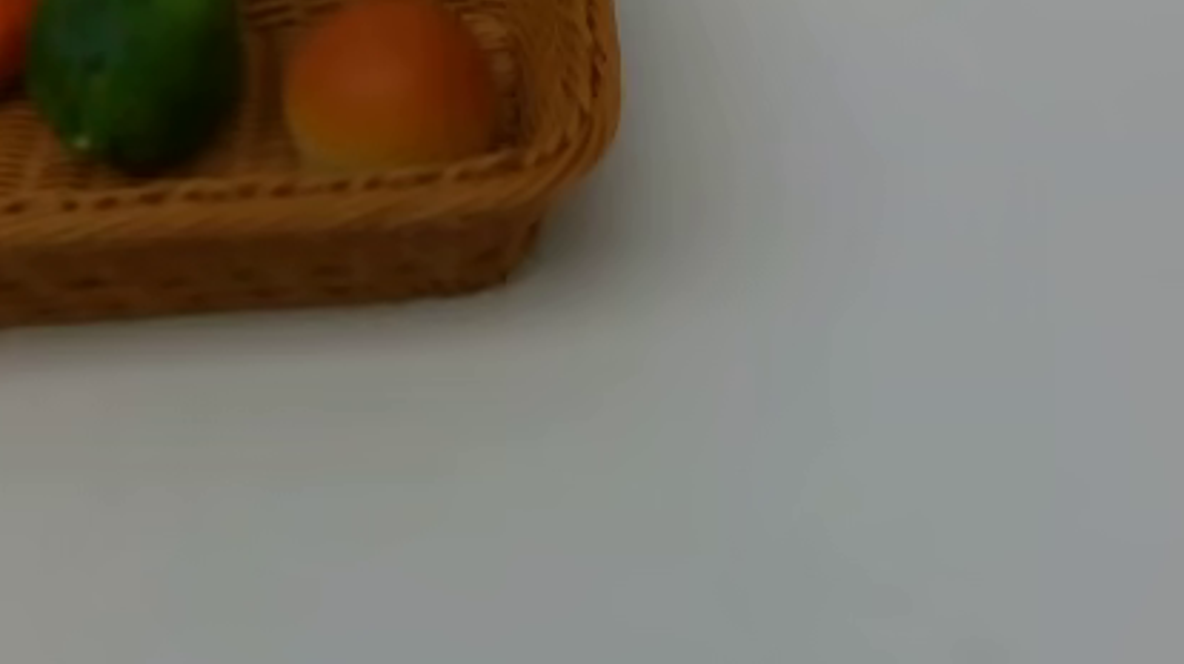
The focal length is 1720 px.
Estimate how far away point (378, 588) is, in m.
0.466
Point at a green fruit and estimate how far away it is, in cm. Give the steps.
Location: (135, 35)
Edges: (30, 54), (241, 54)
Span in the image = 241 - 30 = 211 px
Real span ≈ 6.7 cm
Distance = focal length * real span / span in the image = 1720 * 6.7 / 211 = 54.6 cm
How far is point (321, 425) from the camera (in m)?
0.507
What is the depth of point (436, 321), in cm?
53.0
